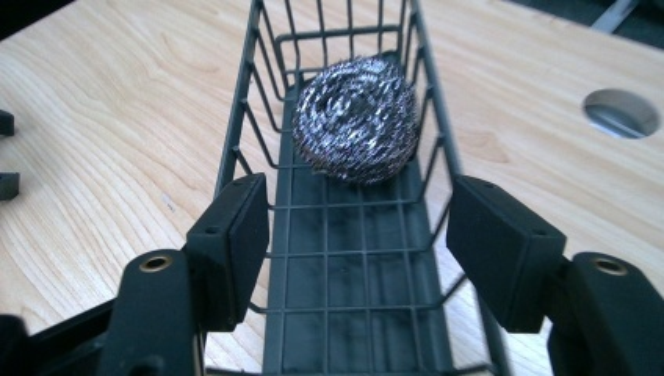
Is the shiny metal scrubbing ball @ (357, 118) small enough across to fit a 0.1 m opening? yes
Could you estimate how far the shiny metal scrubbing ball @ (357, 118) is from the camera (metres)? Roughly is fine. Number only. 0.16
